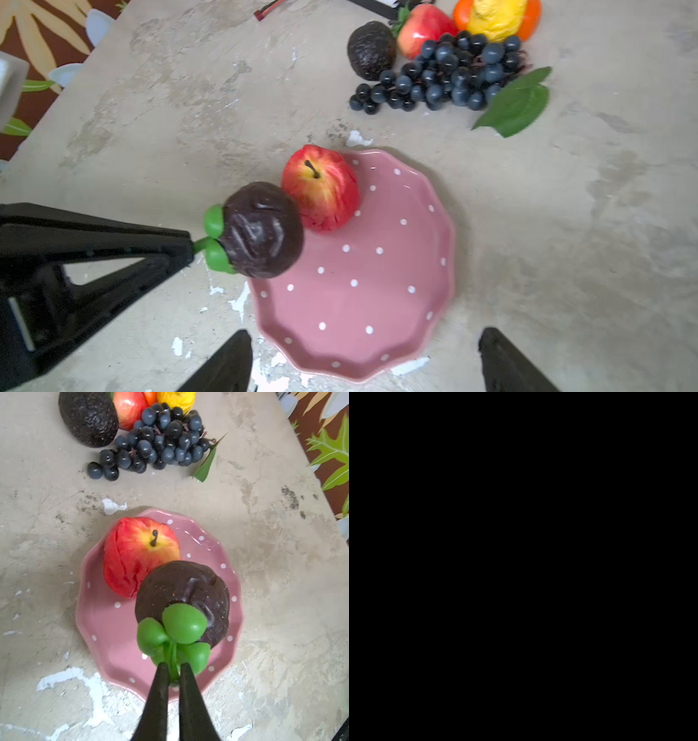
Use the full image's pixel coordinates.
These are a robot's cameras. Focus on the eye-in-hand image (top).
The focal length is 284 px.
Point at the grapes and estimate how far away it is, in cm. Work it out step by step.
Location: (446, 70)
Edges: (379, 74), (522, 68)
Apparent size = sqrt((522 - 379)^2 + (74 - 68)^2) = 143 px
Actual size: about 14.3 cm
Depth = focal length * actual size / apparent size = 284 * 14.3 / 143 = 28.4 cm
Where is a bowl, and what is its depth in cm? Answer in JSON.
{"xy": [375, 305], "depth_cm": 25.2}
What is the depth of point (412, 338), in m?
0.232
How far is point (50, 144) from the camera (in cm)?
44.9
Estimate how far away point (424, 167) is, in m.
0.300
